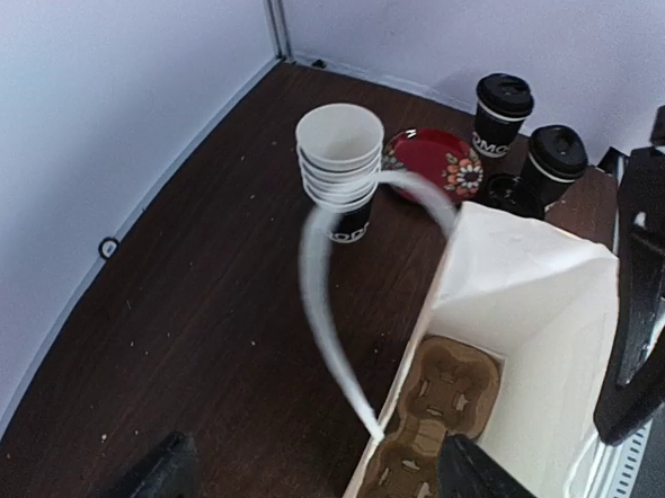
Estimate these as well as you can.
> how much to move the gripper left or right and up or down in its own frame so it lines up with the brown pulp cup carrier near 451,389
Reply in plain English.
The alignment correction needed for the brown pulp cup carrier near 451,389 in the tool frame is 6.2 in to the right and 8.6 in down.
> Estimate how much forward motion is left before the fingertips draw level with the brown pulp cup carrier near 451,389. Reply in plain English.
Depth-wise, along the approach, the brown pulp cup carrier near 451,389 lies in front of the fingers by 9.8 in.
